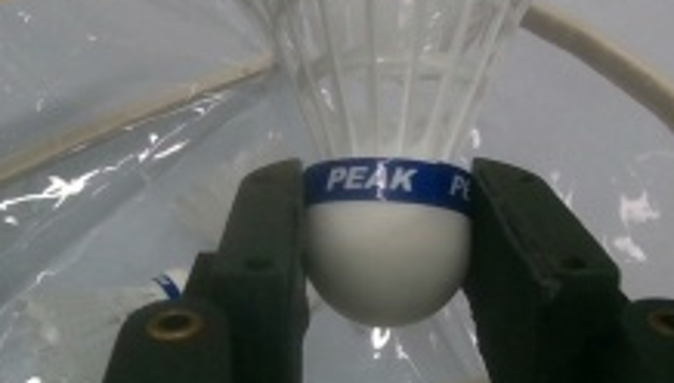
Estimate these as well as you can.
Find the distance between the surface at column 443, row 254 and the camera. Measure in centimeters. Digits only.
9.5
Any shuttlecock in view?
Yes.
